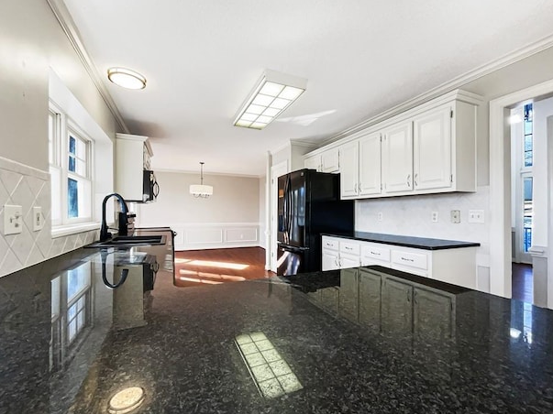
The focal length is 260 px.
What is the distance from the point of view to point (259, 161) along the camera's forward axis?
608 cm

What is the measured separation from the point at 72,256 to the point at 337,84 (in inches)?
95.5

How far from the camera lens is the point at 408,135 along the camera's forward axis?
2.55m

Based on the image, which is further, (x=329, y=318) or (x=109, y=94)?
(x=109, y=94)

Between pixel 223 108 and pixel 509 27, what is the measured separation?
2489 millimetres

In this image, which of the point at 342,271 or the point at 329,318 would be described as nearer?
the point at 329,318

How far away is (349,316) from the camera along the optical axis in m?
0.62

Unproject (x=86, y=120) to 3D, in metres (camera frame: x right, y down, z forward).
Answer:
(-1.63, -0.74, 2.29)

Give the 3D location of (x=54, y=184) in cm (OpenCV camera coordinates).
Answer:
(-168, -17, 202)

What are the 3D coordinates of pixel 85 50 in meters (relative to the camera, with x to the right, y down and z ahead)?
(-1.38, -1.13, 1.94)

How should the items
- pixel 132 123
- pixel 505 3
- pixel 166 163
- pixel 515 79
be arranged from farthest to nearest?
1. pixel 166 163
2. pixel 132 123
3. pixel 515 79
4. pixel 505 3

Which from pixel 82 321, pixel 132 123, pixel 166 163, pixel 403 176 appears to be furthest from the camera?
pixel 166 163

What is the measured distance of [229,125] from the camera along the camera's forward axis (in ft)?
11.9

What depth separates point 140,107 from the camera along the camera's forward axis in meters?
3.01

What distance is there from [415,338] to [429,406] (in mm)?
202

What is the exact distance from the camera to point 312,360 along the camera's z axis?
42 cm

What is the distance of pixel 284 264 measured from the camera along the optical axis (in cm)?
382

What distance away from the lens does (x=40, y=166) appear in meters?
1.34

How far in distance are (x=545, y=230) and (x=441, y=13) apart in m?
2.35

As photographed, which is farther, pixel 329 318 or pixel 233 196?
pixel 233 196

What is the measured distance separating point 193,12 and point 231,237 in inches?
270

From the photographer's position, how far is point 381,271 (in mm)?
1072

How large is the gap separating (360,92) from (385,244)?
59.6 inches
